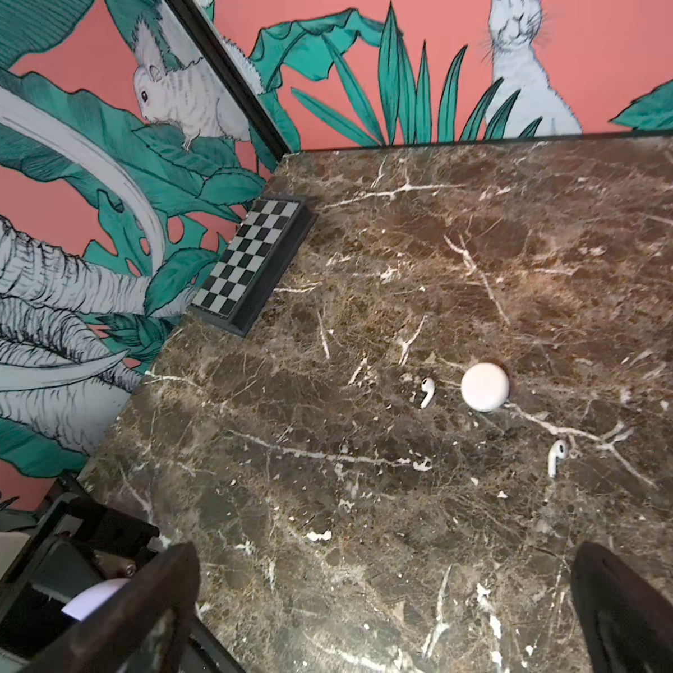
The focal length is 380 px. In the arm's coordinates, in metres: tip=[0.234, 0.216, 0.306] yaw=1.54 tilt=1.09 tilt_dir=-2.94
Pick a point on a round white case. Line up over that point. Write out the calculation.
Round white case: pixel (485, 387)
Spot straight below the gripper: (518, 594)
Offset right in the picture ≈ 0.004 m
Offset up in the picture ≈ 0.172 m
Picture right, in the arm's axes = (cos(yaw), sin(yaw)) = (cos(1.54), sin(1.54)) = (0.031, 1.000)
Picture up, in the arm's axes = (-sin(yaw), cos(yaw)) = (-1.000, 0.031)
Move = offset right * picture right + offset up * picture up = 0.004 * (0.031, 1.000) + 0.172 * (-1.000, 0.031) = (-0.172, 0.009) m
Target = tip + move = (0.234, 0.216) + (-0.172, 0.009) = (0.062, 0.225) m
Length of the move = sqrt((-0.172)^2 + 0.009^2) = 0.172 m
Lined up before moving (within 0.02 m)? 0.172 >= 0.02, so no
